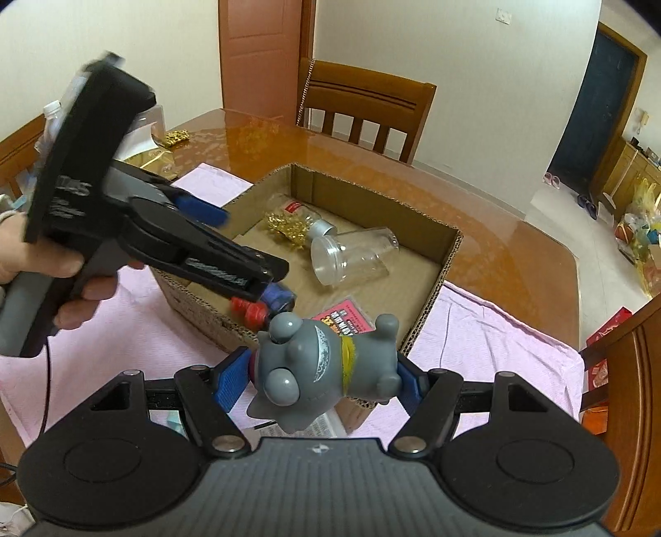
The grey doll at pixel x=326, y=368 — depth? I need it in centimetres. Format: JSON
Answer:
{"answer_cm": 11}
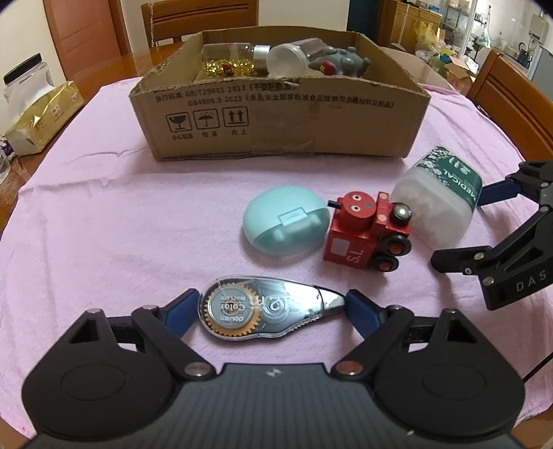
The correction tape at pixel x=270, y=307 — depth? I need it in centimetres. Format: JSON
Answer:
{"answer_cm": 14}
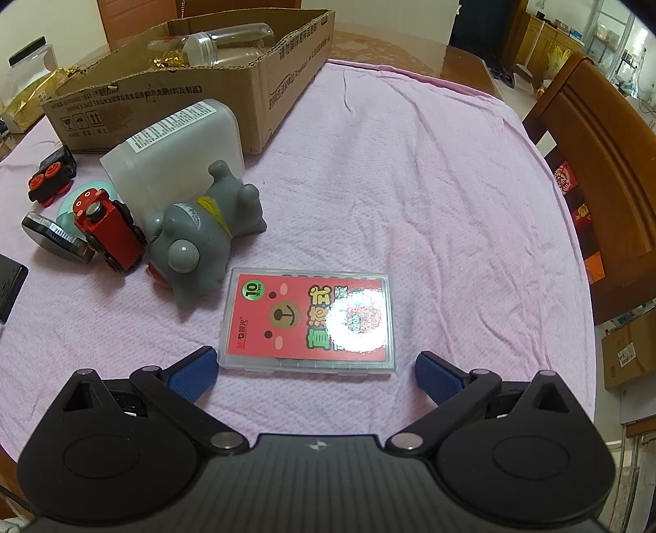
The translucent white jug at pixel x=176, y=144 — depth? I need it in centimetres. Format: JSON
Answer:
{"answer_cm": 14}
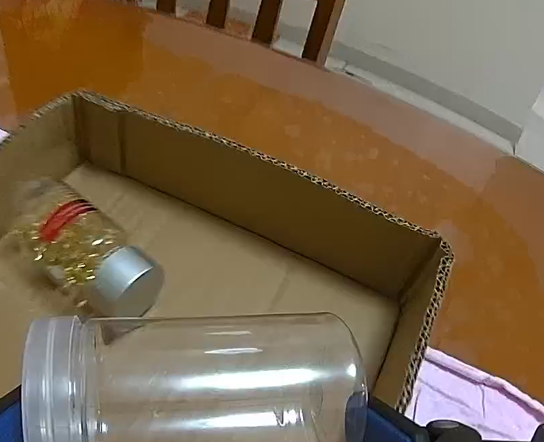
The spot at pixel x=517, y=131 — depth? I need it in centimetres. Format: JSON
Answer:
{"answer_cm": 194}
